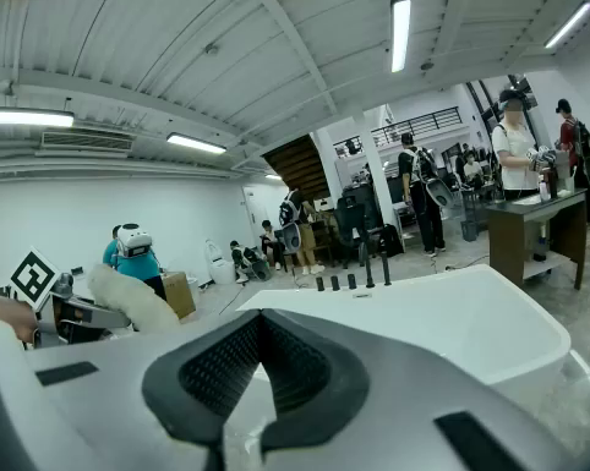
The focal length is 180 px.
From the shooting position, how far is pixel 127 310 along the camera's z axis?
0.20m

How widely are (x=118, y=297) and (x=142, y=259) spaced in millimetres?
1785

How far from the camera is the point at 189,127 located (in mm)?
2292

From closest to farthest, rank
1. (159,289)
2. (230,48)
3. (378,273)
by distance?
(230,48)
(159,289)
(378,273)

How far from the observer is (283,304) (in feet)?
3.95

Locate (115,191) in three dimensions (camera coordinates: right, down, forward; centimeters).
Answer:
(-288.7, -67.9, 210.7)

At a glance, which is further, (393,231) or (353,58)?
(393,231)

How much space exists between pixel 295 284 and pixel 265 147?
2787 millimetres

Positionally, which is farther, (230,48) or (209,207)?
(209,207)

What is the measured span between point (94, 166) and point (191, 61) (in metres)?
2.01

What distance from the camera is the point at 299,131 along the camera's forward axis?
329.9 centimetres

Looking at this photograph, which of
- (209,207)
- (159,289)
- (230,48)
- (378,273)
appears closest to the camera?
(230,48)

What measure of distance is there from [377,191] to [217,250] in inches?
133.61

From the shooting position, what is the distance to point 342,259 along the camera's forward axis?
3477 millimetres

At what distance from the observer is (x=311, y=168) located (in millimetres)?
4648

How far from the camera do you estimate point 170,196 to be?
3082 mm

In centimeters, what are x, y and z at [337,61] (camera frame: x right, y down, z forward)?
(64.8, -222.5, 184.9)

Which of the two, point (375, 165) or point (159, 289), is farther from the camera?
point (375, 165)

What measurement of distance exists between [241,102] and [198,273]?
3.23 meters

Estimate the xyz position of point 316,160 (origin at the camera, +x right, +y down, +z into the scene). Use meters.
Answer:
(0.568, -1.834, 4.401)

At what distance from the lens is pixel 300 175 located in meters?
4.84

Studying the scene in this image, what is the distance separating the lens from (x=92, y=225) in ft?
5.75

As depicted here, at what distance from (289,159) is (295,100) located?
1.81 m
